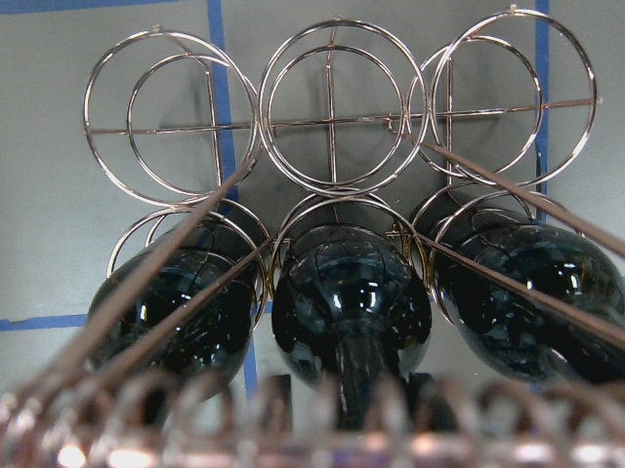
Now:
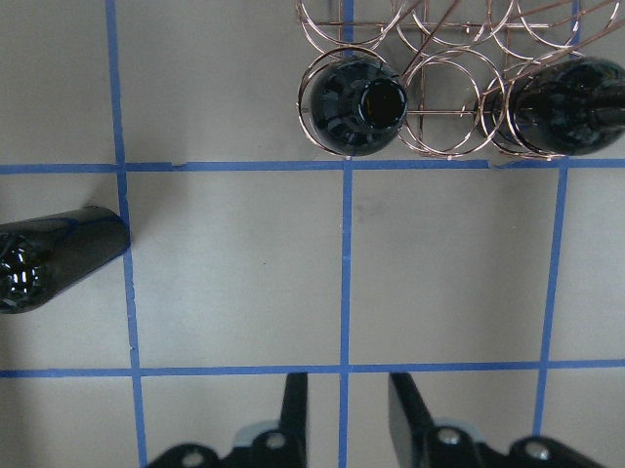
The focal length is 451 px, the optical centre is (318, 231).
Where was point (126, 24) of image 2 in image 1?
out of view
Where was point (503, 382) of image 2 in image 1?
out of view
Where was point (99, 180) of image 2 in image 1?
out of view
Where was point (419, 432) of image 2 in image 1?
on the gripper
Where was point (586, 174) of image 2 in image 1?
hidden
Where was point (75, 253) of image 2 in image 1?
out of view
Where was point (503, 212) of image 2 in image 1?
[460, 355]
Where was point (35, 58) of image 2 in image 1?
out of view
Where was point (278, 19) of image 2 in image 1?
[129, 126]
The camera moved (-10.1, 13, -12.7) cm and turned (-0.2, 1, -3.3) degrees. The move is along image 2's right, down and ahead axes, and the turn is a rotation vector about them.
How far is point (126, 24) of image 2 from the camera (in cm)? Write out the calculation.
In image 1: out of view, so can't triangulate
Estimated depth ≈ 45.8 cm
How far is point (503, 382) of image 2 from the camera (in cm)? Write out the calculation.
In image 1: out of view, so can't triangulate
Estimated depth ≈ 53.9 cm
